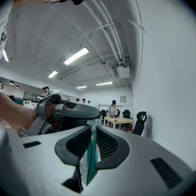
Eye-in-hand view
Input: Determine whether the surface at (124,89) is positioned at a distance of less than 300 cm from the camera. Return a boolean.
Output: False
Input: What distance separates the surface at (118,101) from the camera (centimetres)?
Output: Roughly 469.8 cm.
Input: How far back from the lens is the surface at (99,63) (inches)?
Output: Roughly 109.3 in.
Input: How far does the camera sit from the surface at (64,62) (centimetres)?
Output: Roughly 192.3 cm.
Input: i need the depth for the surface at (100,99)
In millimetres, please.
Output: Roughly 5373 mm.
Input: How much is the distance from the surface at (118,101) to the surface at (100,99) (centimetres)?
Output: Roughly 165.7 cm.
